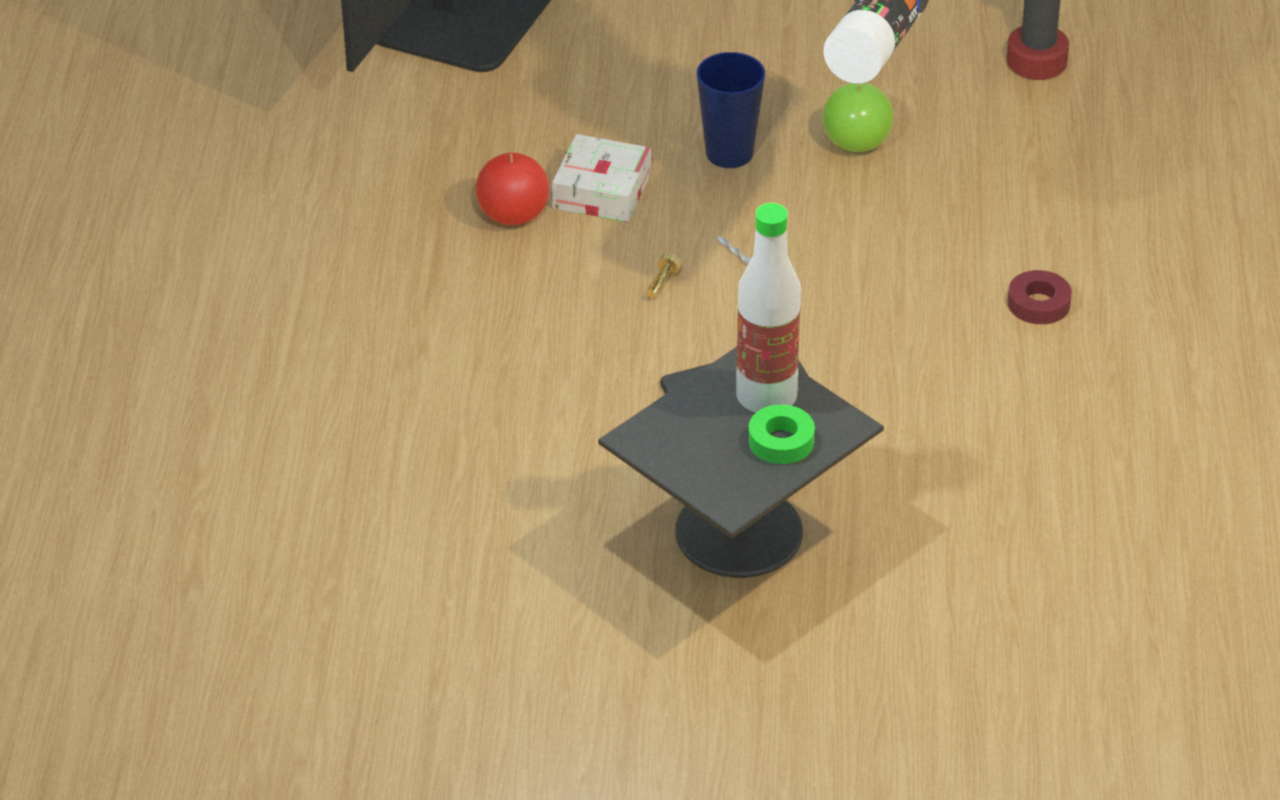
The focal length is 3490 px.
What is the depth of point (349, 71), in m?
3.88
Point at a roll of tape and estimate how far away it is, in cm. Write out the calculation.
Pixel: (1039, 307)
Edges: (1008, 294), (1070, 300)
Apparent span = √((1070 − 1008)² + (300 − 294)²) = 62 px
Actual span ≈ 6.7 cm
Distance = focal length × actual span ÷ apparent span = 3490 × 6.7 ÷ 62 = 377.1 cm
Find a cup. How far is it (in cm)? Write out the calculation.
Pixel: (730, 106)
Edges: (728, 52), (741, 166)
Apparent span = √((741 − 728)² + (166 − 52)²) = 115 px
Actual span ≈ 12.9 cm
Distance = focal length × actual span ÷ apparent span = 3490 × 12.9 ÷ 115 = 391.5 cm
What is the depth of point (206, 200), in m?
3.89
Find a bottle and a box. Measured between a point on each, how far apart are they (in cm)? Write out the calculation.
Bottle: at (768, 317), depth ≈ 333.7 cm
Box: at (601, 178), depth ≈ 385.2 cm
Gap in the image plane ≈ 23.4 cm
Depth gap = 385.2 − 333.7 = 51.5 cm
Total distance = √(gap in the image plane² + depth gap²) = √(23.4² + 51.5²) = 56.6 cm
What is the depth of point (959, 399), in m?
3.64
